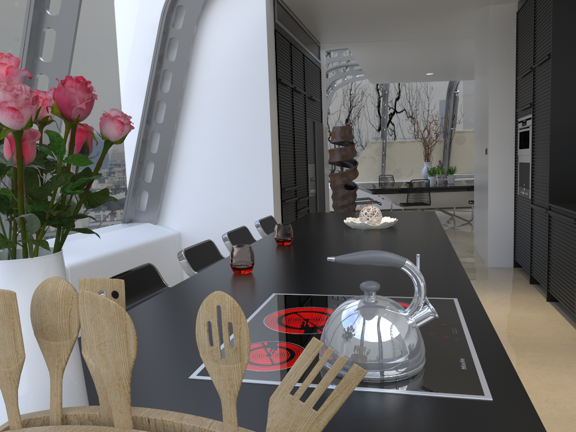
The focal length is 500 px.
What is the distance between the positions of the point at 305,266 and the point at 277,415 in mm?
1534

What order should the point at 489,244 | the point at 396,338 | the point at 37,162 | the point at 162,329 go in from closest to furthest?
the point at 37,162 < the point at 396,338 < the point at 162,329 < the point at 489,244

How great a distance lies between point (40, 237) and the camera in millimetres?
759

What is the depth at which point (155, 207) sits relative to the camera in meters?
4.93

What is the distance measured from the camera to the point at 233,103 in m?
4.70

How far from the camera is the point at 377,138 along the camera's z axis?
12.4 m

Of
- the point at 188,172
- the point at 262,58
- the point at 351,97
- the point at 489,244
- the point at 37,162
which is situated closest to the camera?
the point at 37,162

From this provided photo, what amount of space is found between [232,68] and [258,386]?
4.12 m

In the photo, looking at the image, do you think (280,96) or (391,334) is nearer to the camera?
(391,334)

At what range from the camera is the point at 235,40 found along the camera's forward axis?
15.2ft

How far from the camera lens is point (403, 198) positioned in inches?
367

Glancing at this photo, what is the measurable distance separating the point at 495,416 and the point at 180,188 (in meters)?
4.41

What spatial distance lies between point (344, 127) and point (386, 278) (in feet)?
20.7

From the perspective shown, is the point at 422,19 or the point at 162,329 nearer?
the point at 162,329

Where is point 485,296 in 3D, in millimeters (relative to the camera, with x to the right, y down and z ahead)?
(1799, 735, 4539)

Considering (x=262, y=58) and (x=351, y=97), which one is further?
(x=351, y=97)

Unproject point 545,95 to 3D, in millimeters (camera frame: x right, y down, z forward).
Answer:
(2226, -1039, 4315)

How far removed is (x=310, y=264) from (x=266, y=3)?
3.31 meters

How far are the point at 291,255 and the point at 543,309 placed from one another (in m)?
2.86

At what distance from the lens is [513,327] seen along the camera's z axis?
3.71m

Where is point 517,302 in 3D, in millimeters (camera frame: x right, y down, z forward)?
(1990, 750, 4330)

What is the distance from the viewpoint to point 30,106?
24.2 inches

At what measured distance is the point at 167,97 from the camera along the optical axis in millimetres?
4764
